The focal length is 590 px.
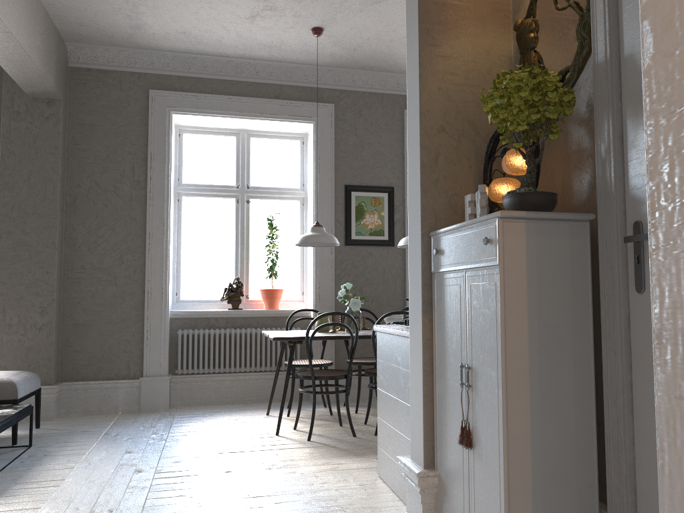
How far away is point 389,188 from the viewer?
6092 mm

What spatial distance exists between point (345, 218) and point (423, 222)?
3425mm

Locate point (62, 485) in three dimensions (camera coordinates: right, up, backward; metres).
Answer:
(-1.67, -1.25, -3.24)

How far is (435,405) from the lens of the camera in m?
2.49

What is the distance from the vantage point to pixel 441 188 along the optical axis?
2.60m

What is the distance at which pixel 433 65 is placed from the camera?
2.63 m

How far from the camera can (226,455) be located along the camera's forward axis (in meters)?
3.84

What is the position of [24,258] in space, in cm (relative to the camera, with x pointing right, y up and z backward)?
(-291, -1, -502)

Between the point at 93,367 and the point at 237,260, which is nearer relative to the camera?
the point at 93,367

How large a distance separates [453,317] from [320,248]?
364cm

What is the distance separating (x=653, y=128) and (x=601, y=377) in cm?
157

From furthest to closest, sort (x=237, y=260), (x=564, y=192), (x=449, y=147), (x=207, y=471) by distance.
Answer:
(x=237, y=260), (x=207, y=471), (x=449, y=147), (x=564, y=192)

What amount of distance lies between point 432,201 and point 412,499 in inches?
51.3

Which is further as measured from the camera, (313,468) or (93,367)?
(93,367)

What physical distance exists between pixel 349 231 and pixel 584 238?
4.04 m

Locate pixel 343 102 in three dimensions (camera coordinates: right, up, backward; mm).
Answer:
(-251, 1572, -6040)

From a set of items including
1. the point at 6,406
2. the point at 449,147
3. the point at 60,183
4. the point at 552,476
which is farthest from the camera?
the point at 60,183

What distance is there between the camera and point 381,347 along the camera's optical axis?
3.34 meters

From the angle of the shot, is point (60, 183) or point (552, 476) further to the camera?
point (60, 183)

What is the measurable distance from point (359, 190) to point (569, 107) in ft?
13.1

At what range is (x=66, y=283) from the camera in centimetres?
528

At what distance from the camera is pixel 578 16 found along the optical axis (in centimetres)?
223

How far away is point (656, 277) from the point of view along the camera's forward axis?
2.30ft
